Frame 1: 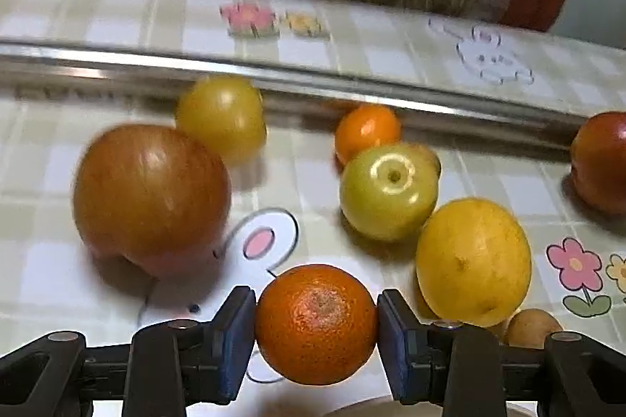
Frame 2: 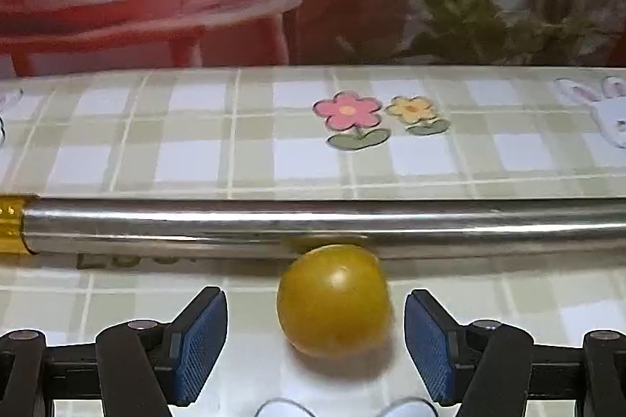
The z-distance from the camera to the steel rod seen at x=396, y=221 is 22.9 centimetres.
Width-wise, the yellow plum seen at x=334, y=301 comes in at 4.2 centimetres.
